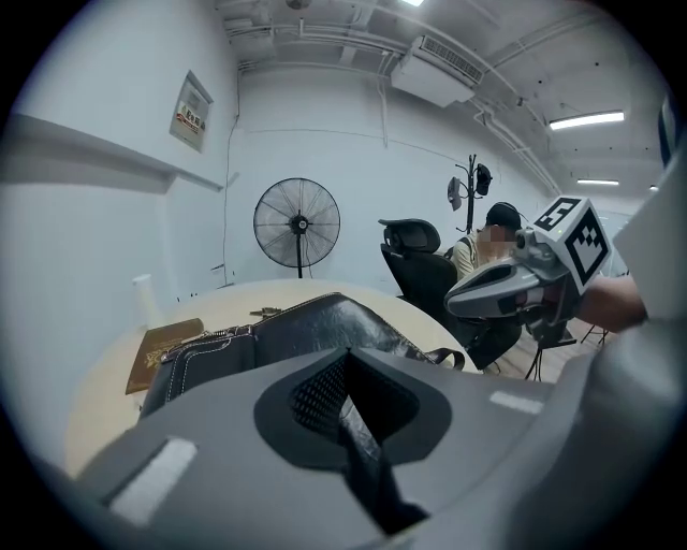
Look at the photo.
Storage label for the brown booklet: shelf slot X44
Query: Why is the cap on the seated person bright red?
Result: It isn't red; the cap is black.
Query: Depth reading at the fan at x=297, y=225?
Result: Approximately 1.31 metres
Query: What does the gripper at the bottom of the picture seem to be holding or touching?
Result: Part of the shiny black leather-like item
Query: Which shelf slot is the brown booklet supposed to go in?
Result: The brown booklet should go in shelf slot X44.
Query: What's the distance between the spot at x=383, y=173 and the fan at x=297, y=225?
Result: Approximately 1.14 metres
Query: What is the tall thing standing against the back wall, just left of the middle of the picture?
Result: A black standing fan
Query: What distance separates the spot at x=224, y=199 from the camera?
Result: Approximately 1.31 metres
